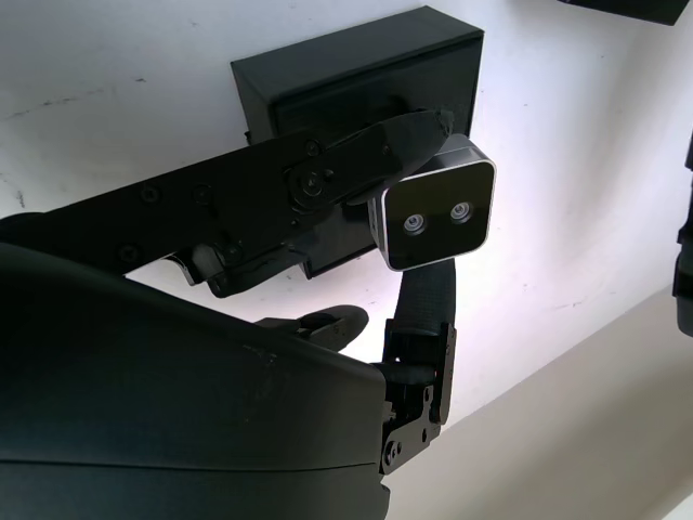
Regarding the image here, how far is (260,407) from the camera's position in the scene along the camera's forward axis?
6.6 cm

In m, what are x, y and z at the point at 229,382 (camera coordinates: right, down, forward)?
(-0.019, 0.018, 0.063)

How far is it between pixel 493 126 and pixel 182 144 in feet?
0.547

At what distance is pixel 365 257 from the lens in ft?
0.839

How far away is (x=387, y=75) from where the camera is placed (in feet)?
0.481

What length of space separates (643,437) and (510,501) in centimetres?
23.7

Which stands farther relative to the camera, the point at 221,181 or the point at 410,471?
the point at 410,471

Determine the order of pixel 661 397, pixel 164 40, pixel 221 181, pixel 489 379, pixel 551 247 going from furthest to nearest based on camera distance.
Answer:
pixel 661 397
pixel 489 379
pixel 551 247
pixel 164 40
pixel 221 181

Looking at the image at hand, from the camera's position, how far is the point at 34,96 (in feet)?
0.440

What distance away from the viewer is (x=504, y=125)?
0.245 m

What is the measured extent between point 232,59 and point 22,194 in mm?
89

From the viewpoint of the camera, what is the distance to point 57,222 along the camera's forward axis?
0.065m

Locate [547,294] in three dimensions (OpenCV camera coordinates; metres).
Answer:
(0.200, 0.034, 0.442)

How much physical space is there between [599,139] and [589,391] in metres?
0.552

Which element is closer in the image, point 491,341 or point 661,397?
point 491,341

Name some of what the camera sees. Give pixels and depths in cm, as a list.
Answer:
- box (357, 76): 14.2 cm

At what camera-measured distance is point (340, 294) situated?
0.888 ft

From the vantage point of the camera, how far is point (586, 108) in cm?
27.3
